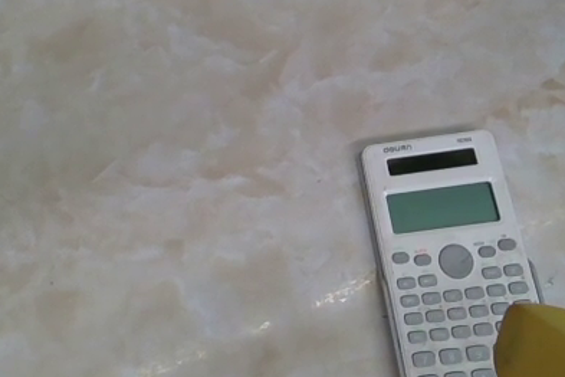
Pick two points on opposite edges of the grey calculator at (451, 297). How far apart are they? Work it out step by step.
Physical size ≈ 8.2 cm
Edge pixels: (387, 311), (537, 280)
Size in the image = √((537 - 387)² + (311 - 280)²) = 153 px
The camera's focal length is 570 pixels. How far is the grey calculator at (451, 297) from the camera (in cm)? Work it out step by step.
Depth = focal length · physical size / size in the image = 570 · 8.2 / 153 = 30.5 cm
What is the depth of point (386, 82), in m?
0.363
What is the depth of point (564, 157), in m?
0.334
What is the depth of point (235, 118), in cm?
36.8
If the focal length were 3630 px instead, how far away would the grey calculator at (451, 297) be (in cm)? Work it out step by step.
Depth = focal length · physical size / size in the image = 3630 · 8.2 / 153 = 194.5 cm
